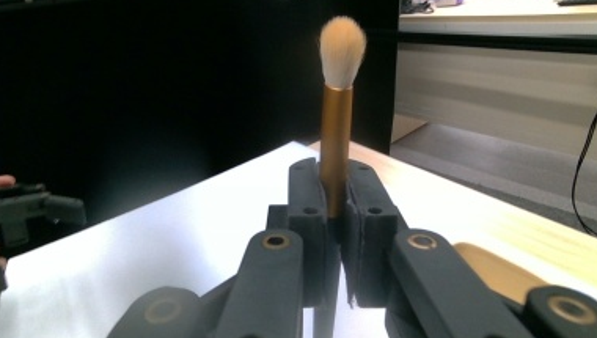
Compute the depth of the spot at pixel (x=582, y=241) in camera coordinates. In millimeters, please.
Its depth is about 393 millimeters.
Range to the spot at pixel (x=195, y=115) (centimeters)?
Around 118 centimeters.
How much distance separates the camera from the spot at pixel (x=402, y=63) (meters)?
The depth is 1.65 meters.
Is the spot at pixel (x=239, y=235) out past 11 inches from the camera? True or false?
true
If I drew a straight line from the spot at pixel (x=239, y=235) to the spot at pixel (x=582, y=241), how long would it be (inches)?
Around 16 inches.
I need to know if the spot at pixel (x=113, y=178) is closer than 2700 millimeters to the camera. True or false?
true
